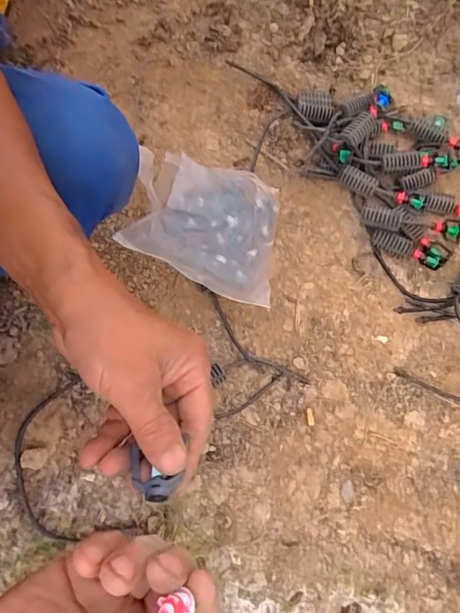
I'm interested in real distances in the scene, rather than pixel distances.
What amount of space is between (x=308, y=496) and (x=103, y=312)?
1.655 feet

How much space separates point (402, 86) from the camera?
766 mm

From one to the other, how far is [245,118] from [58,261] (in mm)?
558

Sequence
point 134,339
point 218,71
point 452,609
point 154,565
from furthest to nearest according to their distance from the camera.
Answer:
point 218,71 > point 452,609 > point 134,339 > point 154,565

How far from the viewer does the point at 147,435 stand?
0.888 feet

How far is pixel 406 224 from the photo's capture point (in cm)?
69.2

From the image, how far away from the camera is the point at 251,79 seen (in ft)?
2.44

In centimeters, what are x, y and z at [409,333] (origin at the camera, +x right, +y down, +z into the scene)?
(26.5, 3.9, 69.9)

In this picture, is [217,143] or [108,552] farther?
[217,143]

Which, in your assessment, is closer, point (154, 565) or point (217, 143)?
point (154, 565)

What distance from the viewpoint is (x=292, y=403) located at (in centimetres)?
68.9

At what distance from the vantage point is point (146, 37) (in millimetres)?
746

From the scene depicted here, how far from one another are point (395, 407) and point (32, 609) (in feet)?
1.84

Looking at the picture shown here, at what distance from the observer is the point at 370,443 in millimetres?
675

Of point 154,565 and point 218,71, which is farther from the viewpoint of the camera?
point 218,71

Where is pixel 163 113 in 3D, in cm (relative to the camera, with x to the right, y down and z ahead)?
(-10.3, -29.9, 74.0)

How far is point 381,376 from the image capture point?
691mm

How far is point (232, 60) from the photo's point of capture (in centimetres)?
74.8

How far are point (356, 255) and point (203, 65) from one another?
1.251 feet

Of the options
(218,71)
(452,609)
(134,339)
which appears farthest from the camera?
(218,71)

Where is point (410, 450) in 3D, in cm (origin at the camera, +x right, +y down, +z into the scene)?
(25.6, 20.4, 67.4)

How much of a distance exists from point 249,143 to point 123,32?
258mm

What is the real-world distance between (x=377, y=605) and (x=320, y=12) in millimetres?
876
